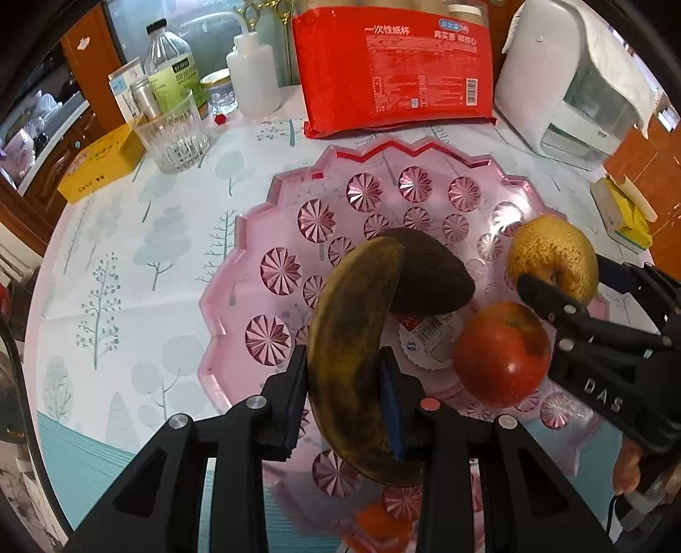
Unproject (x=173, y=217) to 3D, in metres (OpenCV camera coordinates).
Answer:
(-0.174, -0.075, 0.229)

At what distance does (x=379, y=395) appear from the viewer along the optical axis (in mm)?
104

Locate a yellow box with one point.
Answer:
(97,162)

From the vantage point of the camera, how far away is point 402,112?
0.799 ft

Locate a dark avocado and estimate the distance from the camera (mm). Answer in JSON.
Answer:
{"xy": [430, 276], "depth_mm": 149}

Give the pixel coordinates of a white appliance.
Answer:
(571,84)

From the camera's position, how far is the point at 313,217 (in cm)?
17.0

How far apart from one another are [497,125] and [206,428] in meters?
0.498

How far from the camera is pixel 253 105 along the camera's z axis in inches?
11.01

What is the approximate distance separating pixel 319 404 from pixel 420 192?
16.9cm

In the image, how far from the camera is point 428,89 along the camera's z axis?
0.227 m

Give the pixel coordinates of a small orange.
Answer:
(378, 523)

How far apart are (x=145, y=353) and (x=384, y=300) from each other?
0.204 metres

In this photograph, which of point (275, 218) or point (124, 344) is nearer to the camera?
point (275, 218)

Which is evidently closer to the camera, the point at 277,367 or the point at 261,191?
the point at 277,367

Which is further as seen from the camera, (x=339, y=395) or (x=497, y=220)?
(x=497, y=220)

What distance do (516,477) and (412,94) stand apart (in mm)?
330

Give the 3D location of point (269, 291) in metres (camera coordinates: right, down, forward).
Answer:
(-0.040, 0.002, 0.149)

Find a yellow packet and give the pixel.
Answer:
(625,212)

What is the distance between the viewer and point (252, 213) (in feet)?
0.476

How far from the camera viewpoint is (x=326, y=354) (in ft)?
0.336

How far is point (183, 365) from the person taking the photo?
0.572ft

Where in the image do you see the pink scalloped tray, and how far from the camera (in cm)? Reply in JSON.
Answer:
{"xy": [256, 238], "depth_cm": 14.6}
